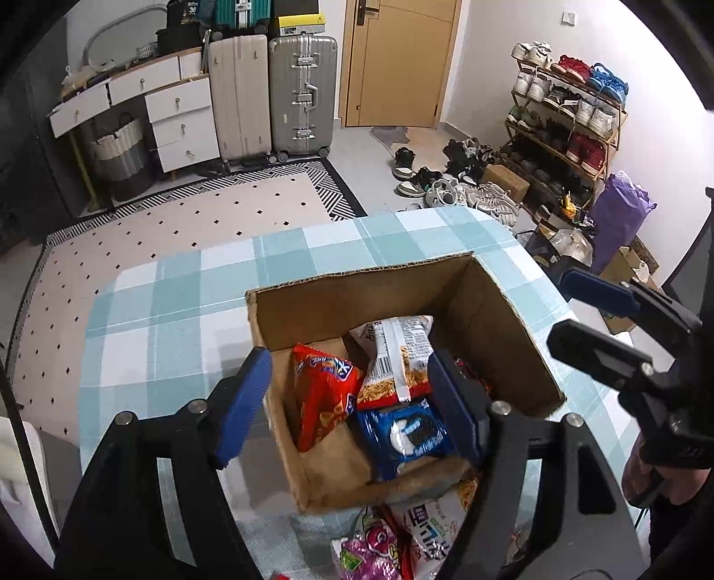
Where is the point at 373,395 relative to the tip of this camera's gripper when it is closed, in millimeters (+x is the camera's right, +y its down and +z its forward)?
(20, 64, 91)

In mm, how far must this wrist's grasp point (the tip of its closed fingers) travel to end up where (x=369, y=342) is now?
135

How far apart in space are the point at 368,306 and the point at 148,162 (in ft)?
6.297

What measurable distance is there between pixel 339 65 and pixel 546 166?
1745 millimetres

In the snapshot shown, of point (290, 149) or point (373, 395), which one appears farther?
point (290, 149)

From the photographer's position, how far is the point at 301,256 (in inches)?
15.72

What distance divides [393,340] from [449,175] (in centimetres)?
171.6

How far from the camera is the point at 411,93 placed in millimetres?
2105

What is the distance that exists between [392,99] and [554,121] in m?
1.462

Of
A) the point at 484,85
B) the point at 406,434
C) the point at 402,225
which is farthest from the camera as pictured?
the point at 484,85

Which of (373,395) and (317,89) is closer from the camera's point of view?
(373,395)

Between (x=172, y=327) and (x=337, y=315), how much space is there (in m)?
0.225

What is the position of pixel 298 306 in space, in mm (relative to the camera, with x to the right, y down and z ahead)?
(-45, 23, 237)

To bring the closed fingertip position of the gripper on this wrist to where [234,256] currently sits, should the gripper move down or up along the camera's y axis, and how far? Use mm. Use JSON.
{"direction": "up", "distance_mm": 71}

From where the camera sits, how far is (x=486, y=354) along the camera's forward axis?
26.4 centimetres

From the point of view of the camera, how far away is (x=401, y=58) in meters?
1.795

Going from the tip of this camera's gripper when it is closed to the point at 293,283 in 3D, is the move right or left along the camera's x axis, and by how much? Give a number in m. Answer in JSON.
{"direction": "left", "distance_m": 0.044}

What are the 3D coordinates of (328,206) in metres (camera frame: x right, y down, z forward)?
(-0.116, -0.386, 1.399)

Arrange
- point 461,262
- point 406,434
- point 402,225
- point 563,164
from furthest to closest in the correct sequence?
point 563,164, point 402,225, point 461,262, point 406,434

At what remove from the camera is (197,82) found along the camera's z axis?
1.022 m

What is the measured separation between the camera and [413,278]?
253 mm

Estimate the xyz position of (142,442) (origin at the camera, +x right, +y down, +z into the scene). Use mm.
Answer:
(-63, 49, 54)

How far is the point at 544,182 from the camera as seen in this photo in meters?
1.350

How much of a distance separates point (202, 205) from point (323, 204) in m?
0.683

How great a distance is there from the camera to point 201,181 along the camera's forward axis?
150.7cm

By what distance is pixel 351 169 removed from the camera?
1.699m

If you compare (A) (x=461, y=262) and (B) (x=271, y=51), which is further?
(B) (x=271, y=51)
